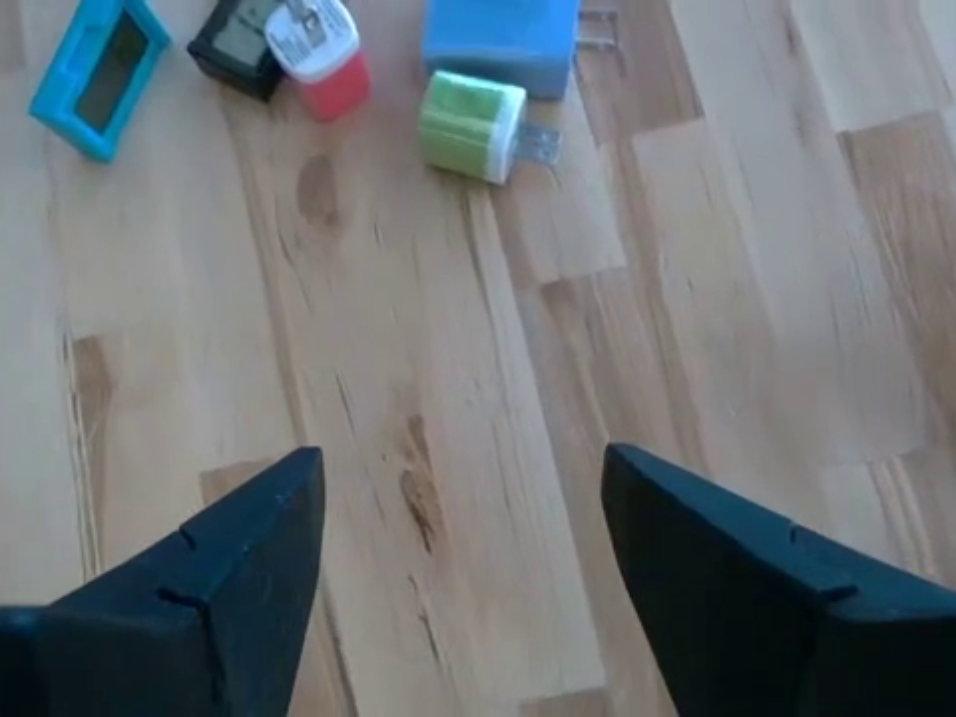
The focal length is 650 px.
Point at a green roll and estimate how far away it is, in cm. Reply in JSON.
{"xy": [473, 120], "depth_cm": 22.8}
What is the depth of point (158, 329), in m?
0.258
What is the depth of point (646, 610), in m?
0.091
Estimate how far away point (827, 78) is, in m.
0.246
